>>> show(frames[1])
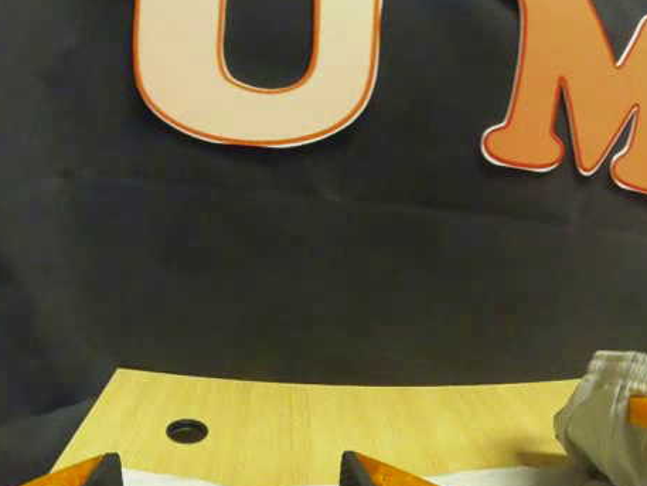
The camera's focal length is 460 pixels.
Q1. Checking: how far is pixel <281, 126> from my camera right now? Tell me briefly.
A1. Depth: 20.4 in.

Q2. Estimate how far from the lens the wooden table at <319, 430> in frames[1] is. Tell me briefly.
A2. I'd say 22.5 in.

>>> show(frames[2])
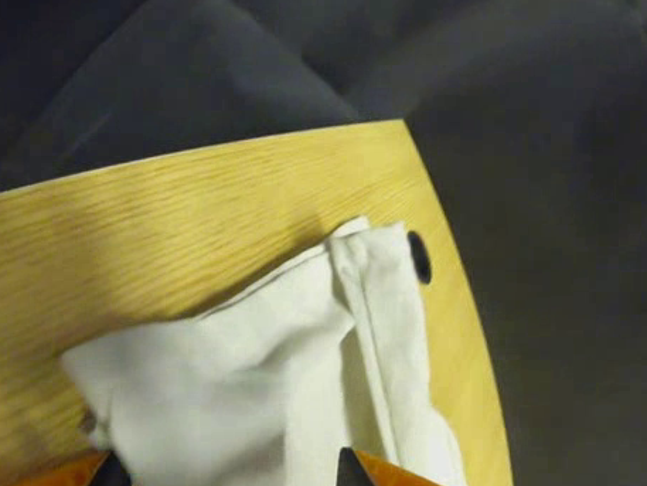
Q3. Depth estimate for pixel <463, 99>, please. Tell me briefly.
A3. About 19.0 in.

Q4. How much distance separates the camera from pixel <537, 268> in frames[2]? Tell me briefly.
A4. Its depth is about 20.4 in.

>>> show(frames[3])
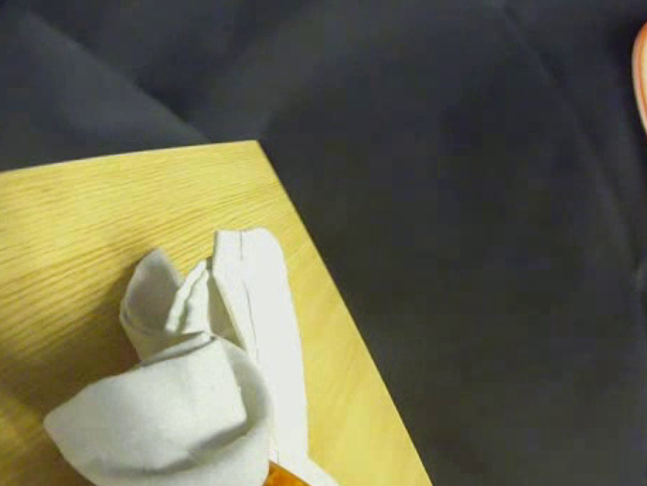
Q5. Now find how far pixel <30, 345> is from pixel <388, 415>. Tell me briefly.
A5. Around 18.3 in, point to point.

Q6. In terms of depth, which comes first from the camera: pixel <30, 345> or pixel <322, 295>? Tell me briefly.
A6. That's pixel <30, 345>.

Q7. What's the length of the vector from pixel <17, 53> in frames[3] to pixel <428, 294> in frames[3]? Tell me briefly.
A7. ~20.1 in

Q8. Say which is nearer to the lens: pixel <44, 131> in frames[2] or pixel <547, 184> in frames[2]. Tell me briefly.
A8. Pixel <44, 131> in frames[2] is nearer.

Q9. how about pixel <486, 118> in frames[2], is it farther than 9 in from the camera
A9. Yes

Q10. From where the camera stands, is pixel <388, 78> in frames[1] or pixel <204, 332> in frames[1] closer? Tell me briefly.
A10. The nearer one is pixel <388, 78> in frames[1].

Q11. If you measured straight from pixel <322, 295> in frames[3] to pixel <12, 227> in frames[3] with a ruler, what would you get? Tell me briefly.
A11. About 14.0 in apart.

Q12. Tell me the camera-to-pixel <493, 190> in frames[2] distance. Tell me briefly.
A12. Close to 20.4 in.

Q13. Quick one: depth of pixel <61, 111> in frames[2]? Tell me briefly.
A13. 15.2 in, roughly.

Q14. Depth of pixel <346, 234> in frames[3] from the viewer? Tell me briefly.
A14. The camera is 20.4 in from pixel <346, 234> in frames[3].

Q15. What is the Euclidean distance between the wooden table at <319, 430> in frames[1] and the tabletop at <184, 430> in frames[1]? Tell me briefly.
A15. About 7.2 in, straight-line.

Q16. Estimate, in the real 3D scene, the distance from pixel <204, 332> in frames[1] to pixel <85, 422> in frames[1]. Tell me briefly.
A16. It's about 9.0 in.

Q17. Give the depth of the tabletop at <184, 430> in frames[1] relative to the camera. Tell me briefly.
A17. It's roughly 21.2 in from the lens.

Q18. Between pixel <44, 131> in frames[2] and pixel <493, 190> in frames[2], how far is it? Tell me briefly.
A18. Roughly 20.1 in in a straight line.

